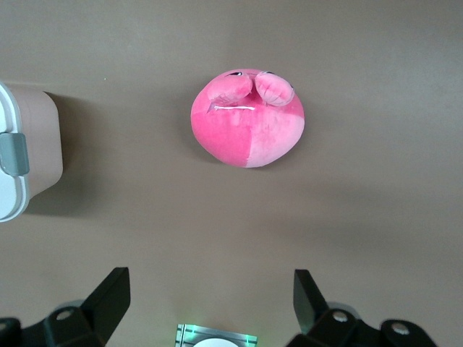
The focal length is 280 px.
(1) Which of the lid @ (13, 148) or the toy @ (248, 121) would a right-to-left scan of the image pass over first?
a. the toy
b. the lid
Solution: a
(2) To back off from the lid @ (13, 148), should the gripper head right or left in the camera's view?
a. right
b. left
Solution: a
